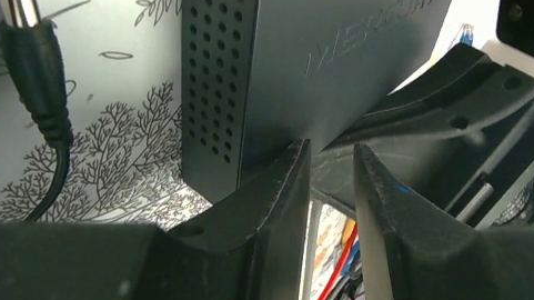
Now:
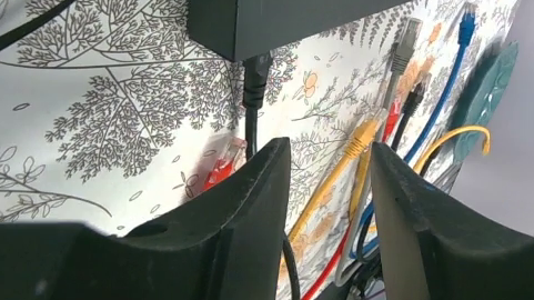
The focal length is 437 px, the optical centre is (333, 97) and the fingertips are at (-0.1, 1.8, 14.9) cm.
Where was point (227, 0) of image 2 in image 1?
[227, 165]
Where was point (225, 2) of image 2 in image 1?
[226, 166]
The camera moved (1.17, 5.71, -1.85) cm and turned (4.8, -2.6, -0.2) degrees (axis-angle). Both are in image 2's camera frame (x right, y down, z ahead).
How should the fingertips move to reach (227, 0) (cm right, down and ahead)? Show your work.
Match in image 1: (227, 165)
Lens distortion: small
With the camera's turn undone = (227, 165) rotated by (-4.8, 2.6, 0.2) degrees = (246, 202)
Disparity in y = 202 - 0 = 202 px
Pixels from centre = 202 - 97 = 105 px
Depth = (focal length * move down - pixels from centre * move ahead) / disparity = (437 * 5.71 - 105 * (-1.85)) / 202 = (2495.27 - (-194.25)) / 202 = 2689.52 / 202 = 13.3 cm
Right of the camera = (x - centre x) * depth / focal length = (227 - 333) * 13.3 / 437 = -3.2 cm
Down from the camera = (y - centre y) * depth / focal length = (0 - 97) * 13.3 / 437 = -3.0 cm
From the fingertips = (right, down, depth) - fingertips = (-3.2, -3.0, 13.3) - (-0.1, 1.8, 14.9) = (-3.1, -4.8, -1.6) cm
Between the fingers? no
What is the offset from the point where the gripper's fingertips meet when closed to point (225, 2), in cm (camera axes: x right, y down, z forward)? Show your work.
Match in image 1: (226, 166)
Lens distortion: small
With the camera's turn undone = (226, 166) rotated by (-4.8, 2.6, 0.2) degrees = (245, 203)
Disparity in y = 203 - 2 = 201 px
Pixels from centre = 203 - 97 = 106 px
Depth = (focal length * move down - pixels from centre * move ahead) / disparity = (437 * 5.71 - 106 * (-1.85)) / 201 = (2495.27 - (-196.1)) / 201 = 2691.37 / 201 = 13.4 cm
Right of the camera = (x - centre x) * depth / focal length = (225 - 333) * 13.4 / 437 = -3.3 cm
Down from the camera = (y - centre y) * depth / focal length = (2 - 97) * 13.4 / 437 = -2.9 cm
From the fingertips = (right, down, depth) - fingertips = (-3.3, -2.9, 13.4) - (-0.1, 1.8, 14.9) = (-3.2, -4.7, -1.5) cm
Between the fingers? no
